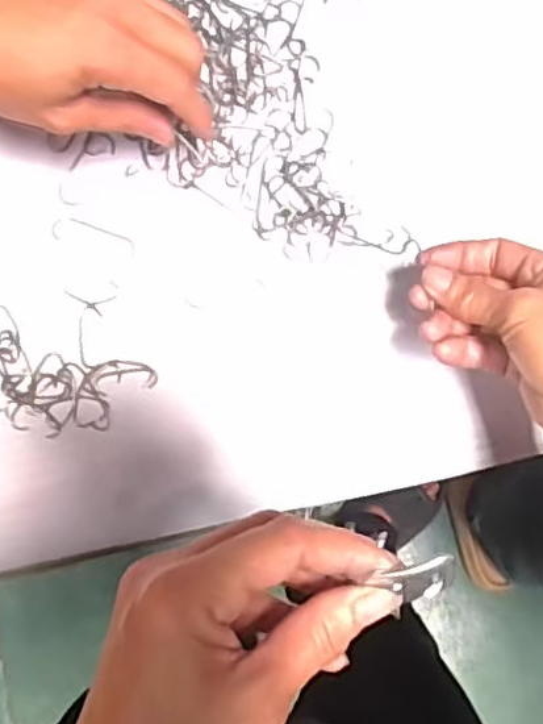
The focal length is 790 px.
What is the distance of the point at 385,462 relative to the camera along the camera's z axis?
43.3 centimetres

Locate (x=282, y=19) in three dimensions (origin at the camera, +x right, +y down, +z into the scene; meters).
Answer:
(0.006, -0.198, 0.451)

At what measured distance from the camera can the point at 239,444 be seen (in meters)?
0.429

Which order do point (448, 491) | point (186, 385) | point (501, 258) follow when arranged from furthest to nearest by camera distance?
point (448, 491) → point (186, 385) → point (501, 258)

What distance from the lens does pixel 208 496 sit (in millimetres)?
424

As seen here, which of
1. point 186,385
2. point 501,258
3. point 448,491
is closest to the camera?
point 501,258

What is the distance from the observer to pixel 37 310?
1.405 feet

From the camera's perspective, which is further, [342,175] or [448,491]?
[448,491]

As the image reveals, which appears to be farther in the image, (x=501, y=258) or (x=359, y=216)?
(x=359, y=216)

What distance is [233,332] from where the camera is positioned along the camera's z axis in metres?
0.431

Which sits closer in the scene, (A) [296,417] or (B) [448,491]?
(A) [296,417]

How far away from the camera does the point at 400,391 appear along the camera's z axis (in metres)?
0.433

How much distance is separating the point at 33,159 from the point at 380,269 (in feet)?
0.661

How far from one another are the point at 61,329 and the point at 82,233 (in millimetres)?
54

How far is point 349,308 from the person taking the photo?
435 mm

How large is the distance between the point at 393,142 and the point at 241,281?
0.118 m

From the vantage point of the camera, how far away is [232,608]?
0.245 meters

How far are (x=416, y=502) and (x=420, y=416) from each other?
754 mm

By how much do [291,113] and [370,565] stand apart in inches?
10.89

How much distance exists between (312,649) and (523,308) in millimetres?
171

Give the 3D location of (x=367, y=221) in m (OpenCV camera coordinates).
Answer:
(0.053, -0.078, 0.437)

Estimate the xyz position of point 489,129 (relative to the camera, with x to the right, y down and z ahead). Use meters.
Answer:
(0.127, -0.134, 0.453)

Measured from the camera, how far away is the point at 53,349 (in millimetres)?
427
